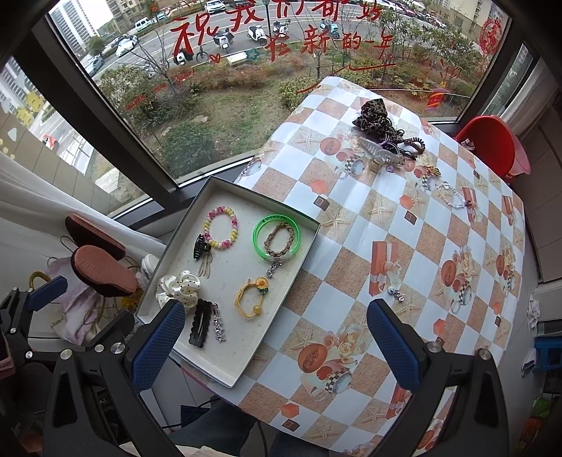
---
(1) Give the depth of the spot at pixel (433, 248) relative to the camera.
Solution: About 33.4 centimetres
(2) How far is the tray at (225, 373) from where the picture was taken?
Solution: About 30.3 centimetres
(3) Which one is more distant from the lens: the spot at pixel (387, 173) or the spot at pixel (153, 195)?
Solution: The spot at pixel (153, 195)
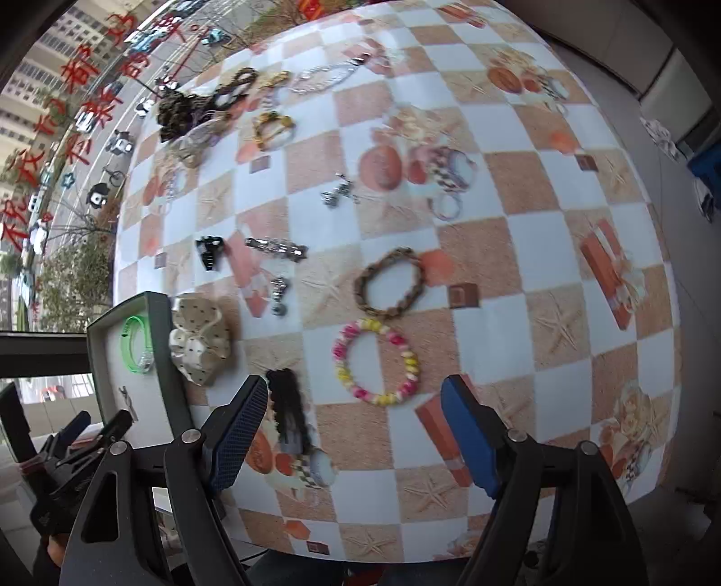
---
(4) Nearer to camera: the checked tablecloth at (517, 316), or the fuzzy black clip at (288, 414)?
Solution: The checked tablecloth
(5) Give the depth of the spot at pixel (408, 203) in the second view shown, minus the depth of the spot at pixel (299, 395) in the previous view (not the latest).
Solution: -6.1 centimetres
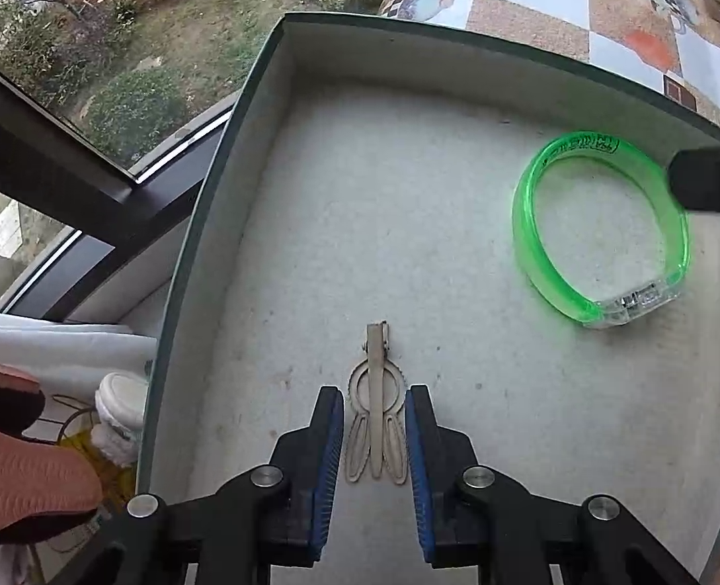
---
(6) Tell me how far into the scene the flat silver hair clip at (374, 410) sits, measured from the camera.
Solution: About 13.5 centimetres
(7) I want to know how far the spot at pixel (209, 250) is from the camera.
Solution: About 12.9 centimetres
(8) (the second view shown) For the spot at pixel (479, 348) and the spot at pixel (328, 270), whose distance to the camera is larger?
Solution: The spot at pixel (328, 270)
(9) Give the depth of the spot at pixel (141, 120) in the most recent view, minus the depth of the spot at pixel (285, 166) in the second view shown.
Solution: 111.4 centimetres
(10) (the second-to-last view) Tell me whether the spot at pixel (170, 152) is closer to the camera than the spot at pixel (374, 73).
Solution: No
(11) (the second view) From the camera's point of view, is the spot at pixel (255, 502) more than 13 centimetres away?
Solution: Yes
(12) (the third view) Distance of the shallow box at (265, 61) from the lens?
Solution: About 12.8 centimetres
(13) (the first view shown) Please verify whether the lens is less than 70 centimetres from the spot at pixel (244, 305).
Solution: Yes
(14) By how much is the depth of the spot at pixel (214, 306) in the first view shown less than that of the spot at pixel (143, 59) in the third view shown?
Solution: 110.9 centimetres
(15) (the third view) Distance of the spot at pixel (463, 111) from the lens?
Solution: About 15.1 centimetres
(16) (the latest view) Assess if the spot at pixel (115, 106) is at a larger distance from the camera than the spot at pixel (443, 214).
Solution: Yes
